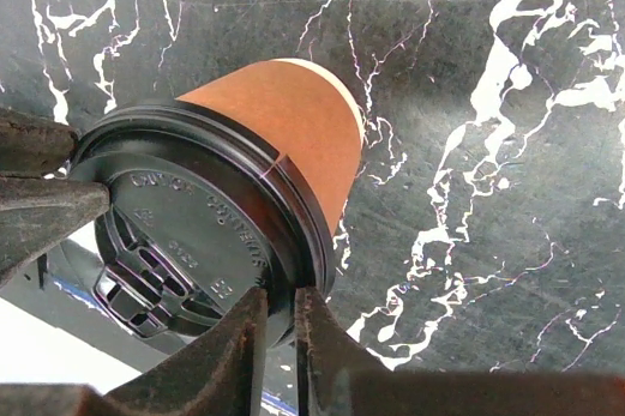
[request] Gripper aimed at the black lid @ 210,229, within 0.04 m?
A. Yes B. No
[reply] A
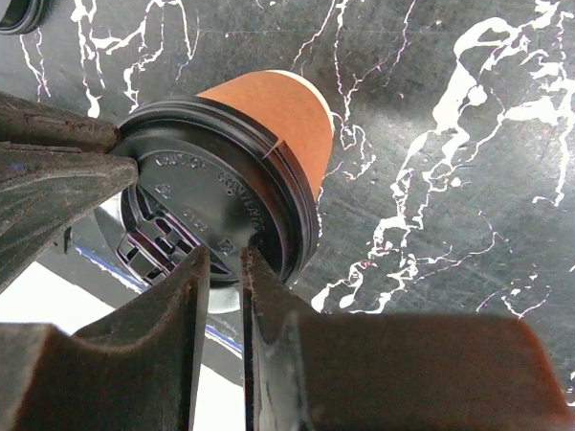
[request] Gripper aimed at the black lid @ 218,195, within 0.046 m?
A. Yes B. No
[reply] A
